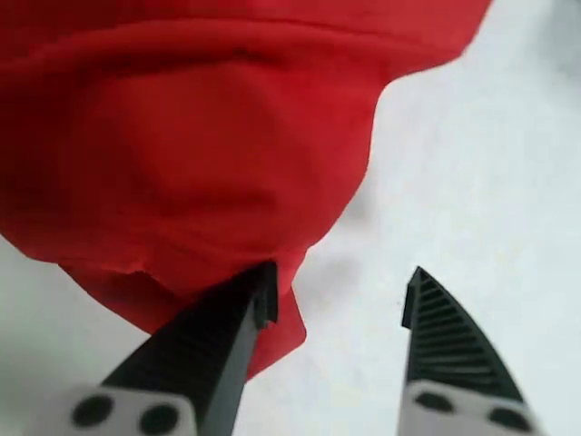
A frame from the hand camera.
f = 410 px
distance from camera to point (x=362, y=20) (metres)?
Answer: about 0.106 meters
Tell me the distance from the camera to point (x=424, y=364). (Unit: metres)
Answer: about 0.084 meters
Find the depth of point (x=244, y=413). (Unit: metres)
Answer: about 0.185 meters
Are the camera and point (x=66, y=323) separated by more than 0.33 meters? (Y/N)
Answer: N
How far away from the viewer does point (x=480, y=268) sit (metres)?
Answer: about 0.147 meters
How far into the scene is point (x=520, y=333), counting from the camera (metres)?
Answer: about 0.159 meters
Taking 0.29 meters as the threshold, is point (x=318, y=262) beyond it from the camera? (Y/N)
Answer: N
Measure point (x=362, y=20) to point (x=520, y=333), straight line. (Unit: metres)
Answer: about 0.130 meters
